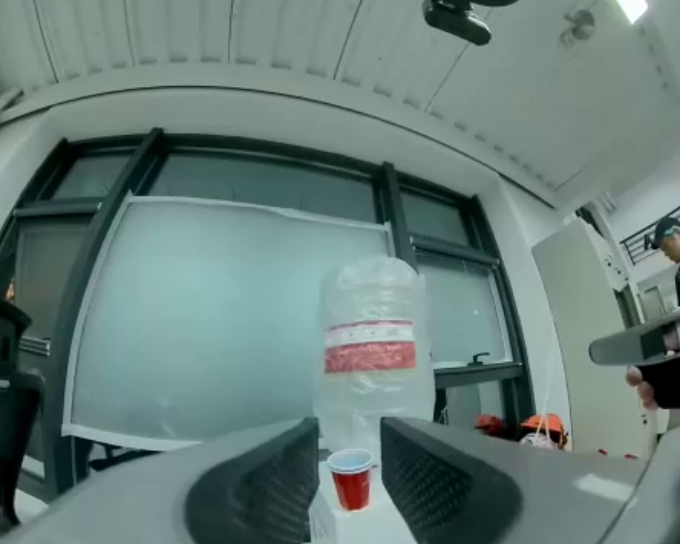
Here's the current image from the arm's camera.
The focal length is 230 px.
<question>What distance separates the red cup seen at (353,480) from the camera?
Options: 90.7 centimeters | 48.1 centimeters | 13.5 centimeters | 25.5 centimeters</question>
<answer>25.5 centimeters</answer>
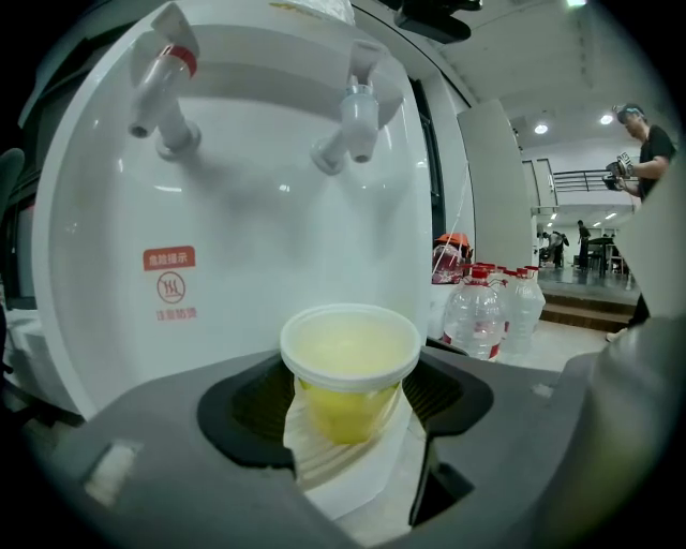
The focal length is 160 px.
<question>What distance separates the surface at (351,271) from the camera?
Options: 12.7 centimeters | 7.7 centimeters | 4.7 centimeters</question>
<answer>12.7 centimeters</answer>
